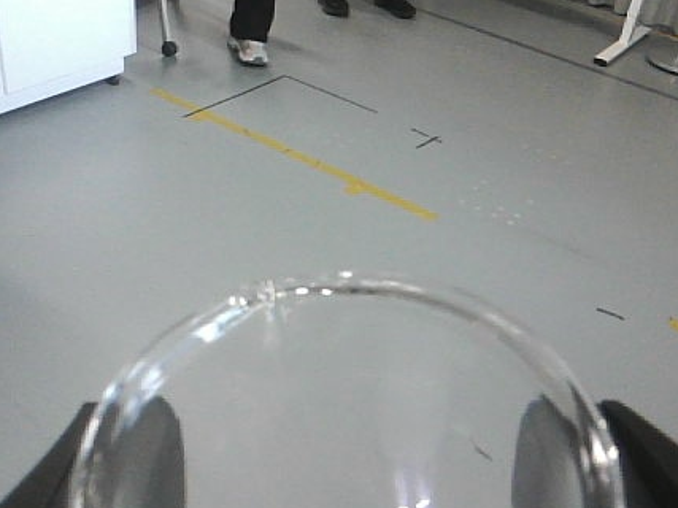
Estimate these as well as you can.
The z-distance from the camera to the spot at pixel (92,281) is 1.8 m.
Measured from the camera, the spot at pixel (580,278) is 2.1 m away.
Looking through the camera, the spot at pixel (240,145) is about 2.5 m away.
